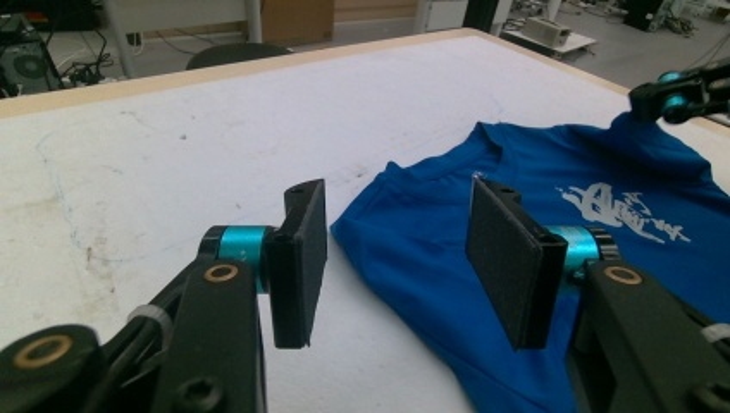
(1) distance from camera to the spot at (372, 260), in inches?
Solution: 8.3 in
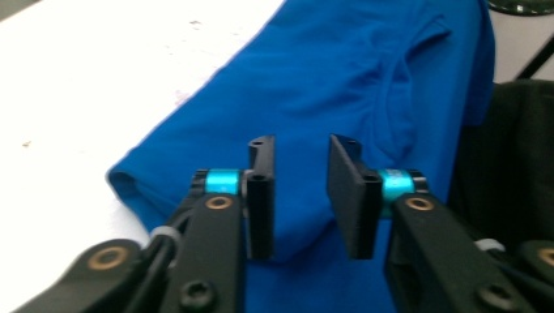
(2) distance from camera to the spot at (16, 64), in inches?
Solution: 11.4 in
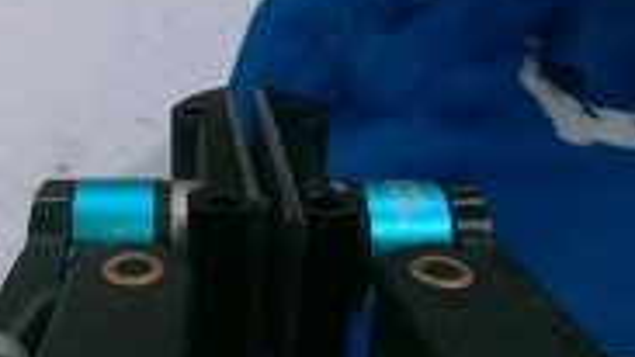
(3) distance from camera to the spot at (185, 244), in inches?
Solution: 3.4 in
